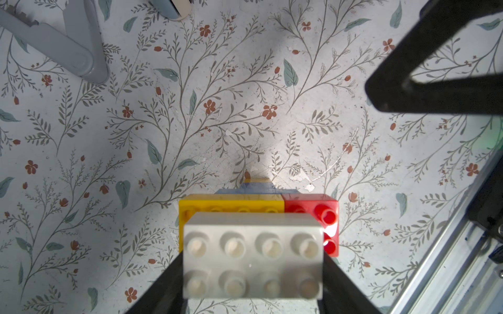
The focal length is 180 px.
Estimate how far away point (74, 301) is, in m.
0.225
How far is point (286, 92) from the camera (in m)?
0.221
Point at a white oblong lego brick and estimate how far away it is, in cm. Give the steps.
Location: (304, 245)
Opposite edges: (292, 238), (318, 252)
Size in the image = sqrt((318 - 292)^2 + (252 - 238)^2) = 30 px
Real size: about 1.3 cm
Depth = focal length * real size / size in the image = 180 * 1.3 / 30 = 7.8 cm
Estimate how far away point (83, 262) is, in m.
0.226
